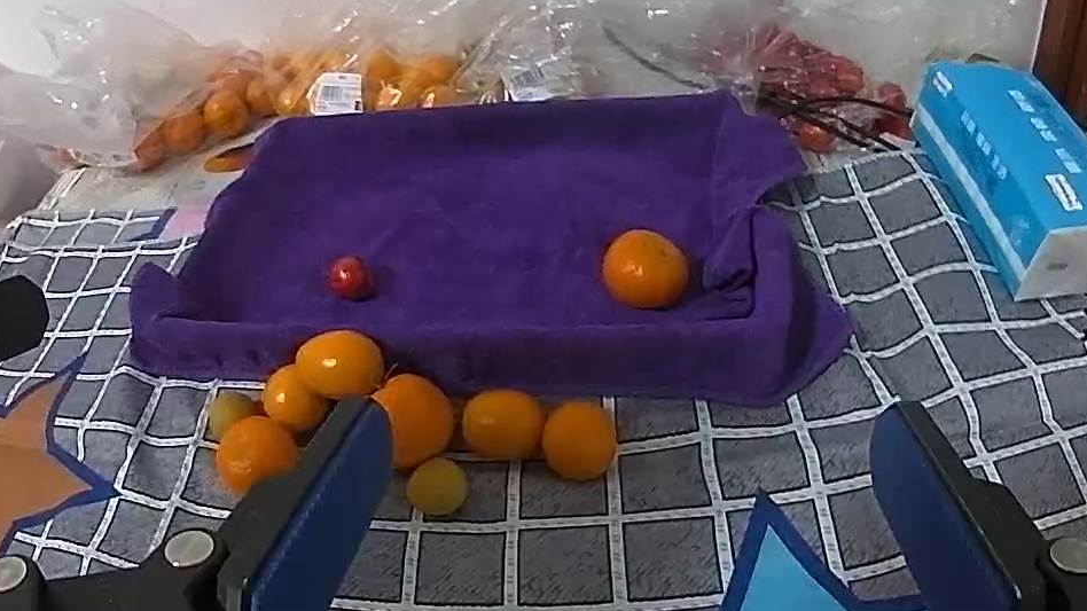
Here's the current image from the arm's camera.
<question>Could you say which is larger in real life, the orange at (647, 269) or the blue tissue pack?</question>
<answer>blue tissue pack</answer>
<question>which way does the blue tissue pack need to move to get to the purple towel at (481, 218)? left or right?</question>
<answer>left</answer>
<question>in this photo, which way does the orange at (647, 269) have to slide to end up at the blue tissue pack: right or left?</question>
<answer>right</answer>
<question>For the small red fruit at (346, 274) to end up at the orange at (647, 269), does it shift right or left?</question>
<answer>right</answer>
